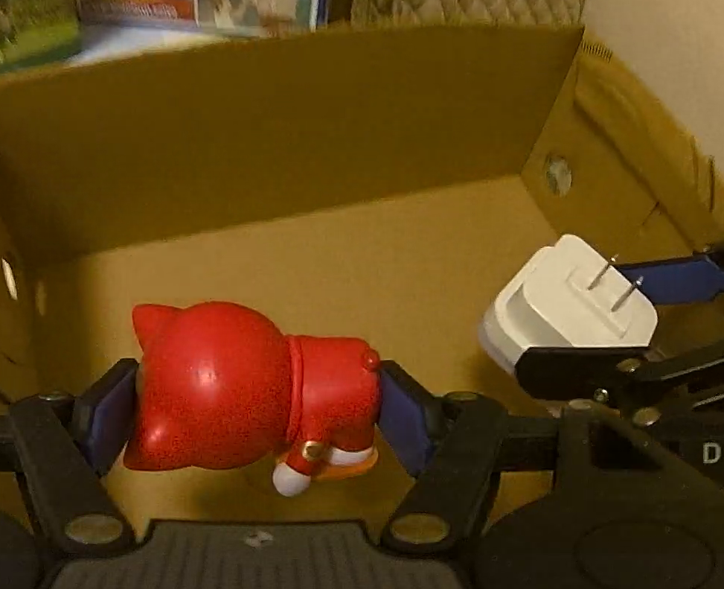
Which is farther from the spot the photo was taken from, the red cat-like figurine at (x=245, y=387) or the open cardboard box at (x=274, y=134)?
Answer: the open cardboard box
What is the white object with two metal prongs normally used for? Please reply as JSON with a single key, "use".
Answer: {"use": "plugging into a wall outlet to supply electrical power"}
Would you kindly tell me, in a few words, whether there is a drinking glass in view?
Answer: No, there isn't one.
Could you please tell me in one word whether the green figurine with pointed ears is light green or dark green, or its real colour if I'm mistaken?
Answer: Red
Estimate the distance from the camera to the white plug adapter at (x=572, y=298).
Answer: 0.194 m
